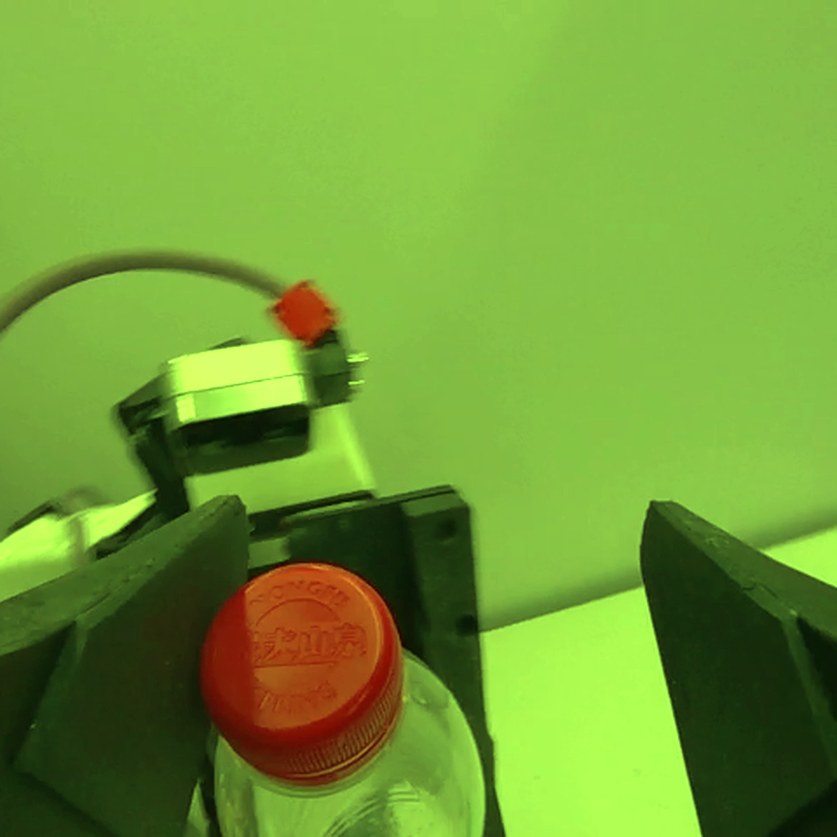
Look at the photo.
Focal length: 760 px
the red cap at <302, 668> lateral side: left
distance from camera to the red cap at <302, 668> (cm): 11.5
